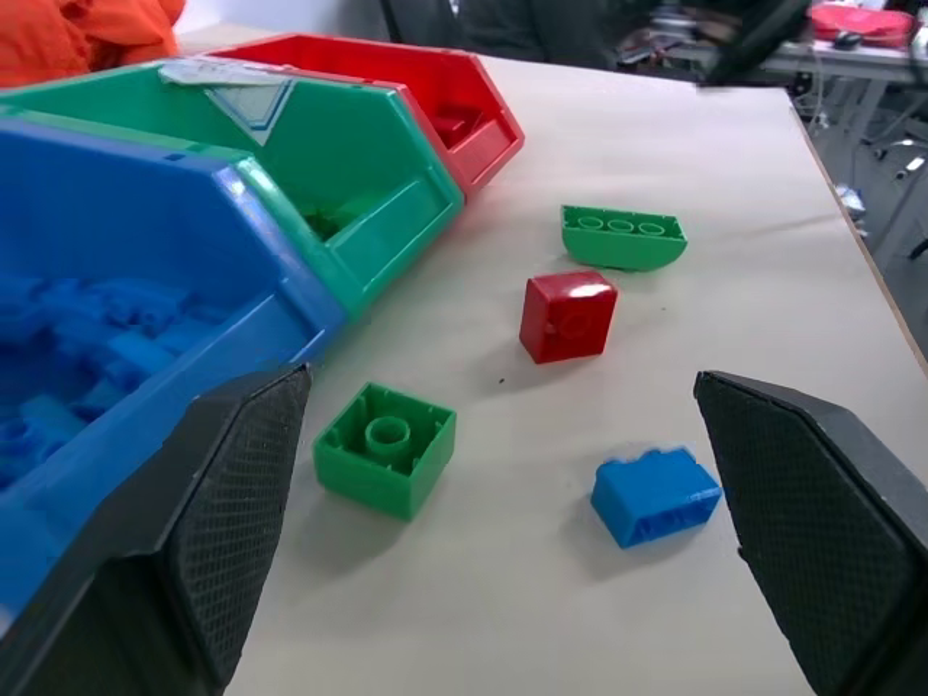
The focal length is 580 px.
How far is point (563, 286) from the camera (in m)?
0.23
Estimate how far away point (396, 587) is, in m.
0.15
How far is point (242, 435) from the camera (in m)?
0.07
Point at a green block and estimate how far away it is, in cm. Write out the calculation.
Position in the image: (384, 450)
Edges: (362, 502), (405, 394)
Size in the image = √((405 − 362)² + (502 − 394)²) = 116 px
Real size ≈ 3.5 cm
Distance = focal length × real size / size in the image = 580 × 3.5 / 116 = 17.5 cm
